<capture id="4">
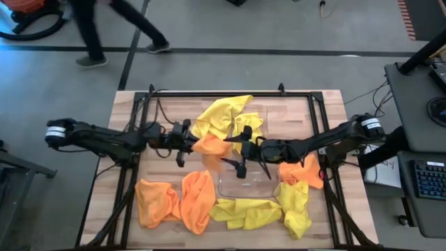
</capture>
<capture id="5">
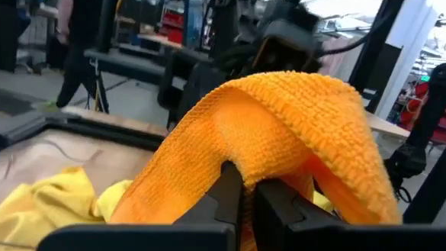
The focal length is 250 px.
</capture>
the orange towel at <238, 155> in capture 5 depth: 9.6 centimetres
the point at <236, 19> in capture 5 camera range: 43.0 centimetres
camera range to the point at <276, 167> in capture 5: 8.8 centimetres
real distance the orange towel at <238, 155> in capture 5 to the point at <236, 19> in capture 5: 38.7 centimetres
